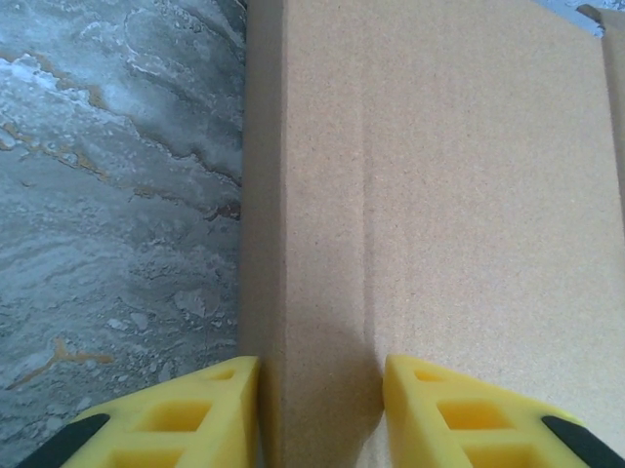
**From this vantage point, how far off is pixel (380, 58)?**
It's roughly 10.8 centimeters from the lens.

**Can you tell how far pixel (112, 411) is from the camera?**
I'd say 6.5 centimeters.

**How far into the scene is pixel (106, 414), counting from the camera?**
It's roughly 6.4 centimeters from the lens.

